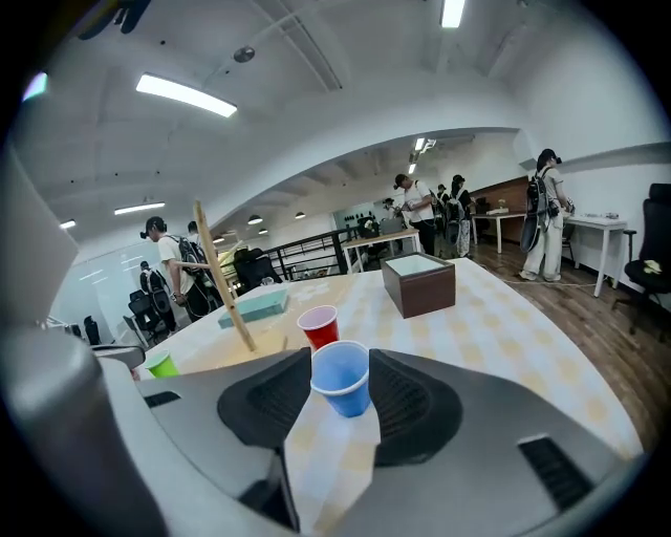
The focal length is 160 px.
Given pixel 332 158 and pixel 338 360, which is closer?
pixel 338 360

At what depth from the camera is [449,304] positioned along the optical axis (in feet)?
1.06

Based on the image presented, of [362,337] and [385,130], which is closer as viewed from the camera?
[362,337]

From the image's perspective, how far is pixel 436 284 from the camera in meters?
0.31

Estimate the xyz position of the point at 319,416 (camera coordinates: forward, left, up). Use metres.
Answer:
(0.174, 0.027, -0.203)

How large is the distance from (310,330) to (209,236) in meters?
0.28

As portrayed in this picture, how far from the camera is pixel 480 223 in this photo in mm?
3553

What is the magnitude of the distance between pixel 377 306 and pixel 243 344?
370 mm

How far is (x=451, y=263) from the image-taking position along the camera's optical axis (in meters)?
0.31

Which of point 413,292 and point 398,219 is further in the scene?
point 398,219

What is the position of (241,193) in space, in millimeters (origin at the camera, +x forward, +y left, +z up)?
(3137, 2263, 1819)

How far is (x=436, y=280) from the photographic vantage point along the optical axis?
31.0 cm

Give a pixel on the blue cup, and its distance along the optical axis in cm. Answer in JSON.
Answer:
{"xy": [341, 377], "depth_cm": 18.2}

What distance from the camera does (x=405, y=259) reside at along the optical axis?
1.522 ft

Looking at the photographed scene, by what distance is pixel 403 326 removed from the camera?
1.026 ft

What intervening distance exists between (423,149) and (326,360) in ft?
18.09

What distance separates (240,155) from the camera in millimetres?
2818

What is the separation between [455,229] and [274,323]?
3.70 metres
